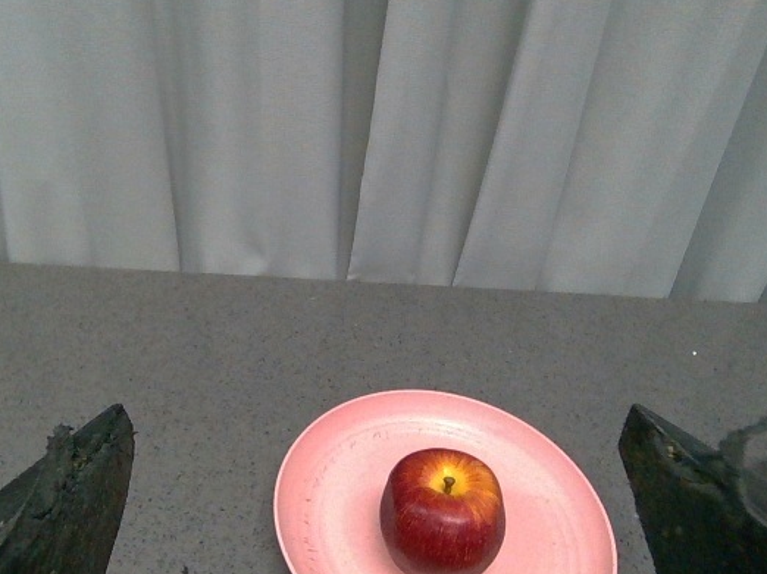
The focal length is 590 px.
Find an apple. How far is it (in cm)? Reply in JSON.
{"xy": [443, 517], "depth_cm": 33.6}
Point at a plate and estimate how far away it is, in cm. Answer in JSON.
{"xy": [332, 542], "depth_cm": 39.6}
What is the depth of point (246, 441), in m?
0.48
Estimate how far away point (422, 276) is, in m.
0.71
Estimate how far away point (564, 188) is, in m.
0.64
